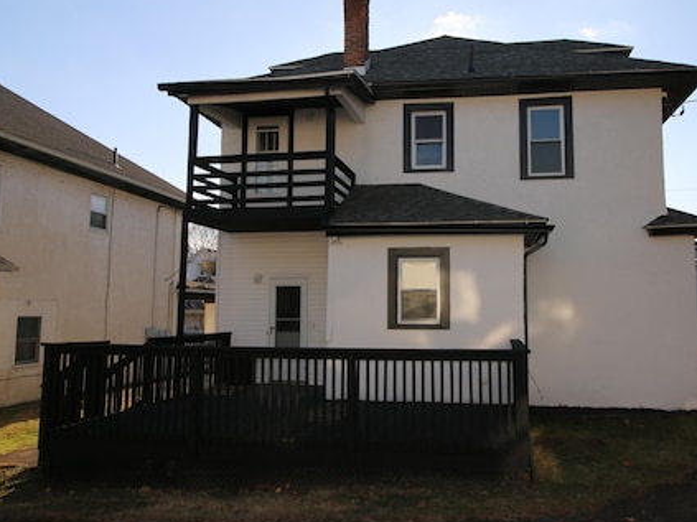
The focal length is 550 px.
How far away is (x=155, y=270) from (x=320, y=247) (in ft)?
30.7

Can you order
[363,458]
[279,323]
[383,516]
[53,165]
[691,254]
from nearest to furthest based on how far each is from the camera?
[383,516], [363,458], [691,254], [279,323], [53,165]

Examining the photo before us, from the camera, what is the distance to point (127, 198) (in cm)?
1815

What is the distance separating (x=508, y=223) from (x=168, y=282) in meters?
13.9

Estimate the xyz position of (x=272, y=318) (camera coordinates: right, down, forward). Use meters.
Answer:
(-1.59, 1.24, 12.10)

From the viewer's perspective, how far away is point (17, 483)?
7.51m

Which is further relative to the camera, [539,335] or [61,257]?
[61,257]

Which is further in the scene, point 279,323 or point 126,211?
point 126,211

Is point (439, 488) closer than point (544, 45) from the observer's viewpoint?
Yes

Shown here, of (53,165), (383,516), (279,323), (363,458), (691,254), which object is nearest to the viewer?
(383,516)

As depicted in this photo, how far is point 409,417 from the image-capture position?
7.49 meters

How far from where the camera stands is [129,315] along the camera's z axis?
59.0 feet

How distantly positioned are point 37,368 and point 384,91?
36.0 ft

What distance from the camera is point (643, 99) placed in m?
10.8

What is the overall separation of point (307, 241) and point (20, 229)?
24.2 feet

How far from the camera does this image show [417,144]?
12.0 m

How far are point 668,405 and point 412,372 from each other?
256 inches

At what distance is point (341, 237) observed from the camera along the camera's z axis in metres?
10.3

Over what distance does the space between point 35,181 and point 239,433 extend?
428 inches

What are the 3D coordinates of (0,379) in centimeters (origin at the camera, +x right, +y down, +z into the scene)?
(-804, 277, 1378)

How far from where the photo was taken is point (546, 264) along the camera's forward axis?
10.9 m

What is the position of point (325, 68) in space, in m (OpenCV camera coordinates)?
(-0.54, -4.88, 14.05)

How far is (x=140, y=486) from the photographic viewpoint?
717cm
